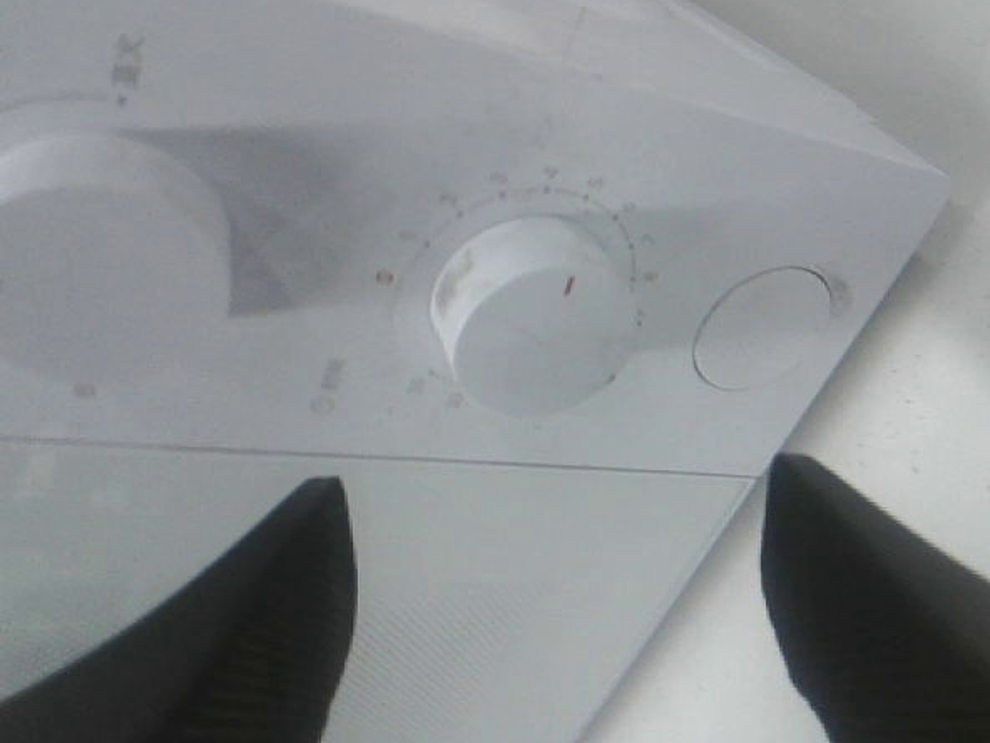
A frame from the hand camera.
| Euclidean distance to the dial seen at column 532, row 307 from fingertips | 5cm |
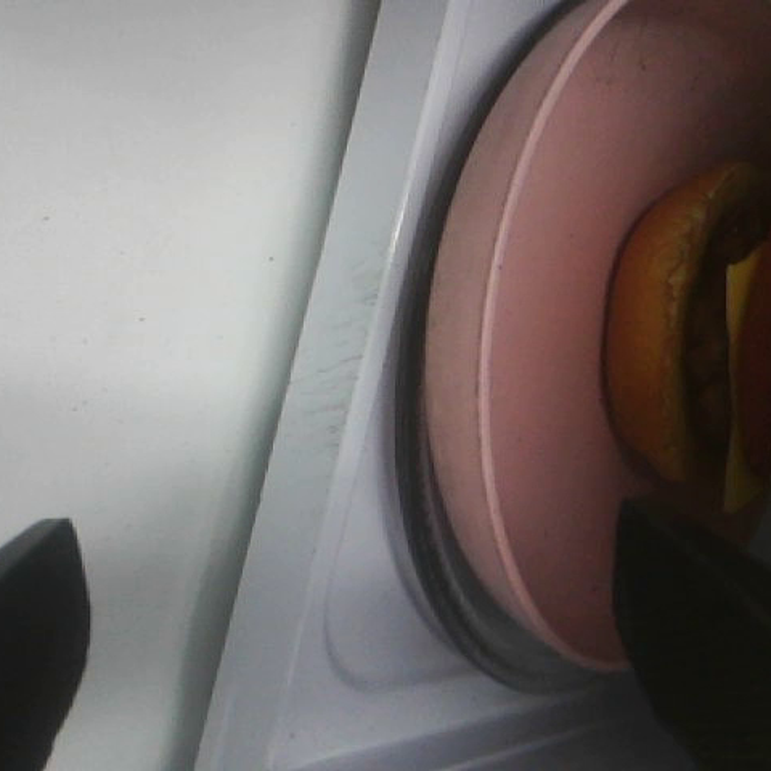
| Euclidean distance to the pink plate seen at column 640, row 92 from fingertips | 20cm |
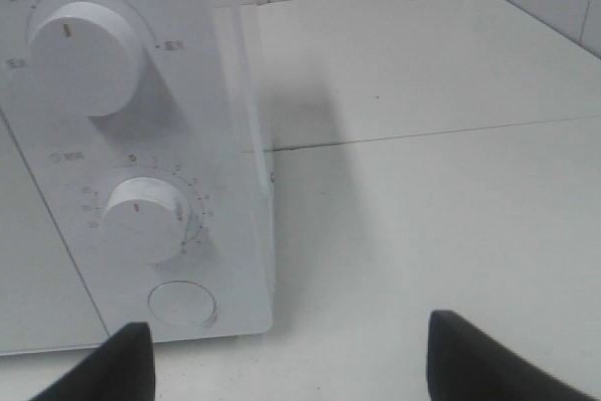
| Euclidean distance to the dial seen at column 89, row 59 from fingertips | 14cm |
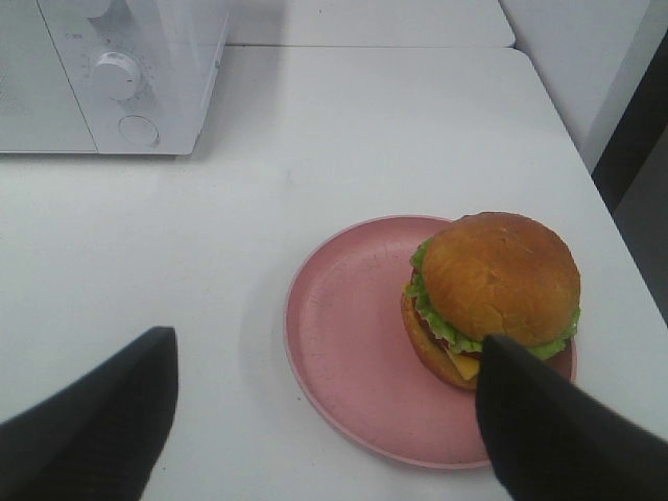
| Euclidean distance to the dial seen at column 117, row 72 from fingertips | 40cm |
